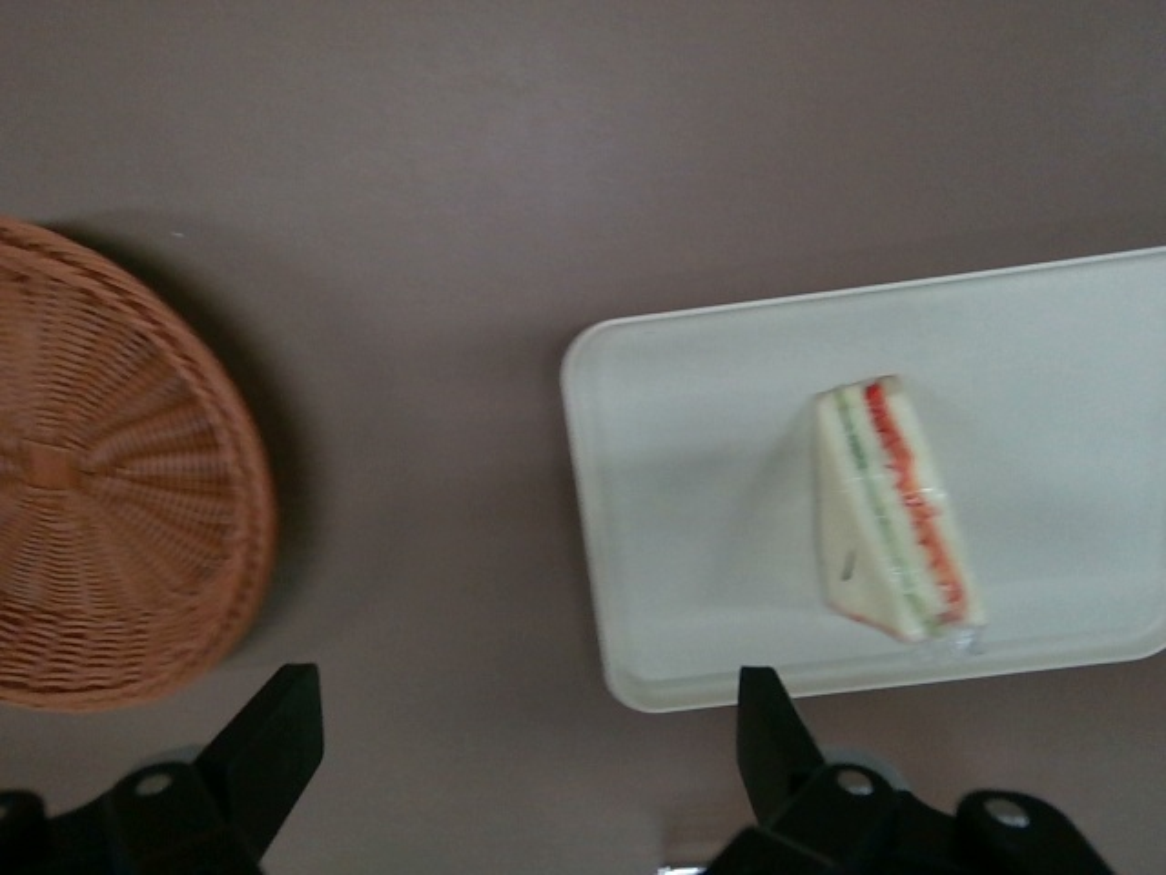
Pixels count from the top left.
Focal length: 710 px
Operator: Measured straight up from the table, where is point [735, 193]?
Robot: Approximately 0.0 centimetres
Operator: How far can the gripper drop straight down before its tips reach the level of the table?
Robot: Approximately 27.1 centimetres
